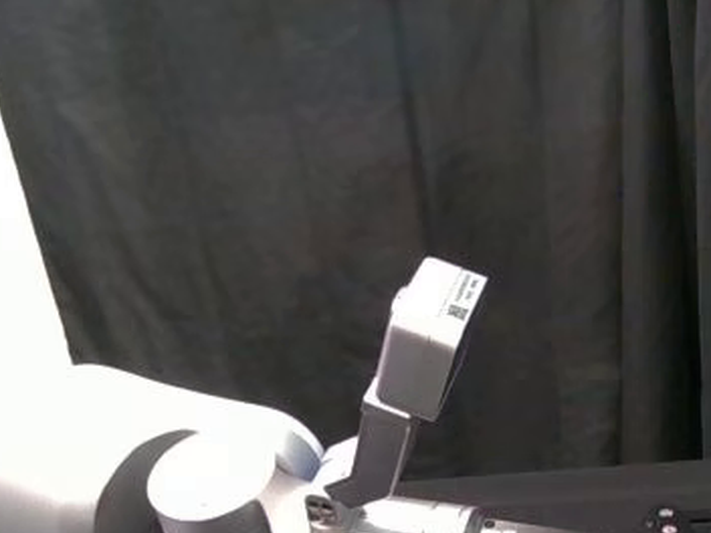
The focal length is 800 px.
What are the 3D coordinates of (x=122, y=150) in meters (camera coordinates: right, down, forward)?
(-0.365, -0.179, 1.322)

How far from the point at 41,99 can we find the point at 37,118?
1.16 inches

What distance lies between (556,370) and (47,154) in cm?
86.8

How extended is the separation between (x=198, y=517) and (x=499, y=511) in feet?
1.154

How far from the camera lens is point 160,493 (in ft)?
1.163

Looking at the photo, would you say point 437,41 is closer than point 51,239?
Yes

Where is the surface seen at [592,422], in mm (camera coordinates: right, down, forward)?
(340, 224, 1100)

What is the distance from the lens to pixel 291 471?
369mm

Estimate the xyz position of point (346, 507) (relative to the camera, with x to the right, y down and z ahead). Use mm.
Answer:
(-4, 101, 326)

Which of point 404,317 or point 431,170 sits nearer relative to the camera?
point 404,317

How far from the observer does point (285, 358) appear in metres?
1.302

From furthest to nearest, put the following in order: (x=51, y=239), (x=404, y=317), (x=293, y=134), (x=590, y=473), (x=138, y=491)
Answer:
(x=51, y=239) > (x=293, y=134) > (x=590, y=473) > (x=138, y=491) > (x=404, y=317)

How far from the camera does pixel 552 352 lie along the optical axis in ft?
3.782

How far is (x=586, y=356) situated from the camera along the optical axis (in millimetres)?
1093

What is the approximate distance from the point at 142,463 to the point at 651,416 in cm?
74.3

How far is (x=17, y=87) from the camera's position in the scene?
1.329 metres

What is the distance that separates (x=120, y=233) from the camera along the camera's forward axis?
53.05 inches

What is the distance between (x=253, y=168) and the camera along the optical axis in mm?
1257

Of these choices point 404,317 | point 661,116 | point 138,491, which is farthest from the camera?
point 661,116

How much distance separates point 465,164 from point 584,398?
378mm

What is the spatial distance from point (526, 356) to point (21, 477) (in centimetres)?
89.5

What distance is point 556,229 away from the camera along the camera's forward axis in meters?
1.108

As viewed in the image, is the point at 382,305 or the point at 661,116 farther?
the point at 382,305
